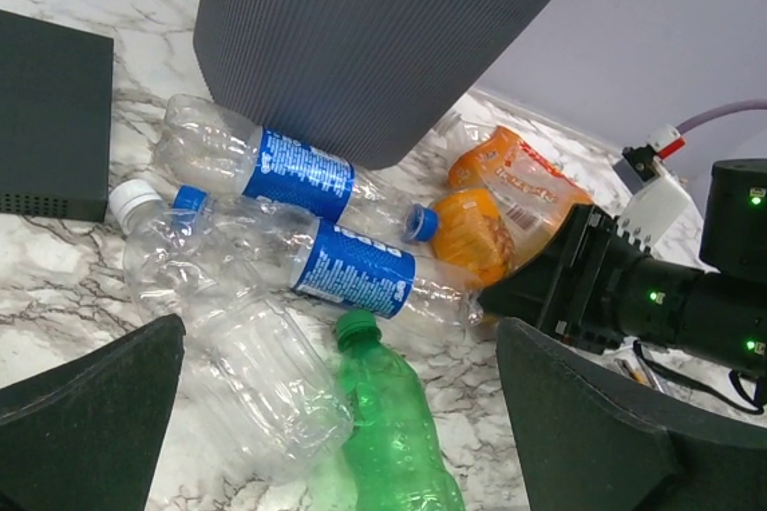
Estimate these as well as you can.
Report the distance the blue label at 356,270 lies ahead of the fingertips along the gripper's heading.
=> 14.7 cm
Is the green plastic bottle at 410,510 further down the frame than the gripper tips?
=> Yes
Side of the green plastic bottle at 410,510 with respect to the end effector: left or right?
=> Right
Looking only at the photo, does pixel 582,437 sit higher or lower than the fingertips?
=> Lower
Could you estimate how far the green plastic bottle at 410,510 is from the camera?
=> 27.6 cm
